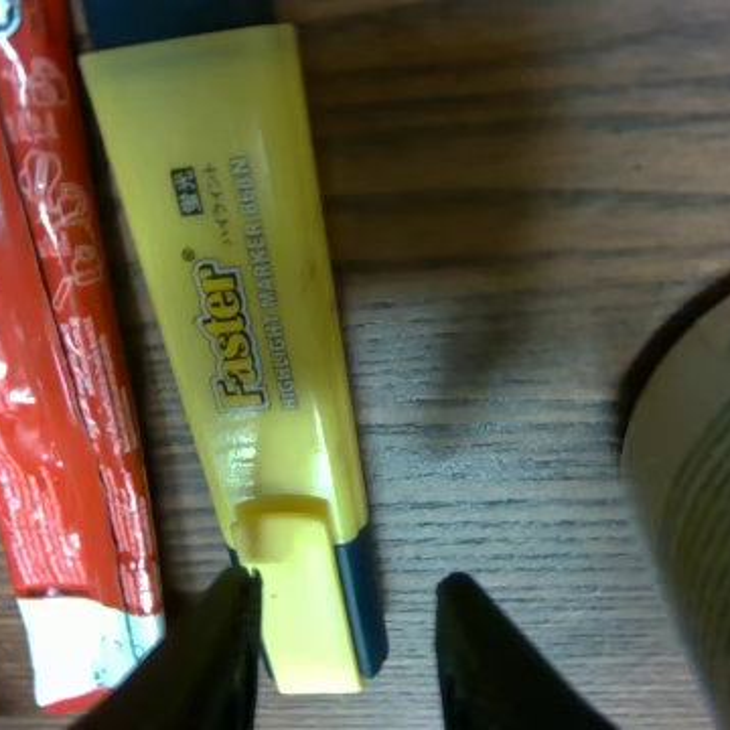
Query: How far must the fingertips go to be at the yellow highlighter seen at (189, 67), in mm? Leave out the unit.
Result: 74
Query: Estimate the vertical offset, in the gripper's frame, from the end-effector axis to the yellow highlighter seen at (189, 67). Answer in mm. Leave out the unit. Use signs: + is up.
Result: 71
